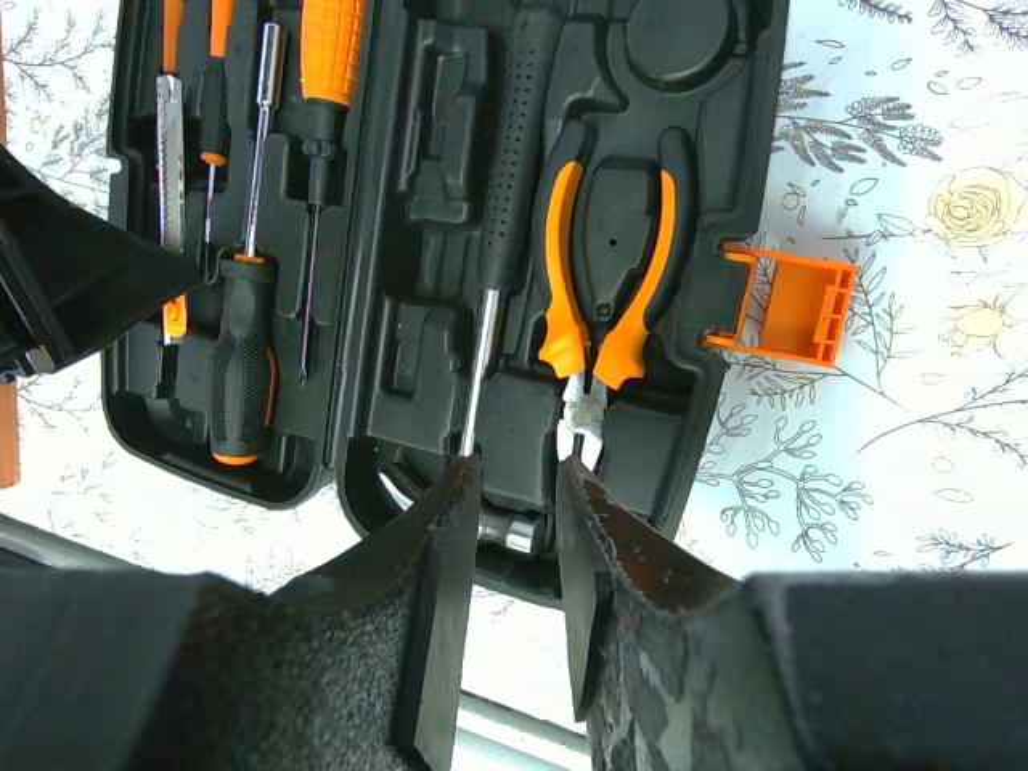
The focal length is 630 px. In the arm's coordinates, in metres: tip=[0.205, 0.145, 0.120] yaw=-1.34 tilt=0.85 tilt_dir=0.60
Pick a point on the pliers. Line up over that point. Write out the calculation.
Pliers: pixel (566, 346)
Spot straight below the gripper: (611, 421)
Error right in the image ≈ -0.017 m
Error up in the image ≈ 0.028 m
Image right, in the arm's axes = (cos(yaw), sin(yaw)) = (cos(-1.34), sin(-1.34)) = (0.229, -0.973)
Image up, in the arm's axes = (-sin(yaw), cos(yaw)) = (0.973, 0.229)
Move = error right × image right + error up × image up = -0.017 × (0.229, -0.973) + 0.028 × (0.973, 0.229) = (0.023, 0.023) m
Goal = tip + move = (0.205, 0.145) + (0.023, 0.023) = (0.228, 0.168) m
Distance to move = √(0.023² + 0.023²) = 0.033 m
Lined up to begin with (within 0.02 m)? 0.033 ≥ 0.02, so no
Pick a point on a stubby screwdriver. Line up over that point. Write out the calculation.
Stubby screwdriver: pixel (241, 368)
Spot straight below the gripper: (611, 421)
Error right in the image ≈ -0.170 m
Error up in the image ≈ 0.017 m
Image right, in the arm's axes = (cos(yaw), sin(yaw)) = (cos(-1.34), sin(-1.34)) = (0.229, -0.973)
Image up, in the arm's axes = (-sin(yaw), cos(yaw)) = (0.973, 0.229)
Move = error right × image right + error up × image up = -0.170 × (0.229, -0.973) + 0.017 × (0.973, 0.229) = (-0.022, 0.169) m
Goal = tip + move = (0.205, 0.145) + (-0.022, 0.169) = (0.183, 0.314) m
Distance to move = √((-0.022)² + 0.169²) = 0.170 m
Lined up to begin with (within 0.02 m)? 0.170 ≥ 0.02, so no
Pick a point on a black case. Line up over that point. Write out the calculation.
Black case: pixel (644, 68)
Spot straight below the gripper: (611, 421)
Error right in the image ≈ 0.009 m
Error up in the image ≈ 0.126 m
Image right, in the arm's axes = (cos(yaw), sin(yaw)) = (cos(-1.34), sin(-1.34)) = (0.229, -0.973)
Image up, in the arm's axes = (-sin(yaw), cos(yaw)) = (0.973, 0.229)
Move = error right × image right + error up × image up = 0.009 × (0.229, -0.973) + 0.126 × (0.973, 0.229) = (0.125, 0.020) m
Goal = tip + move = (0.205, 0.145) + (0.125, 0.020) = (0.330, 0.165) m
Distance to move = √(0.125² + 0.020²) = 0.127 m
Lined up to begin with (within 0.02 m)? 0.127 ≥ 0.02, so no
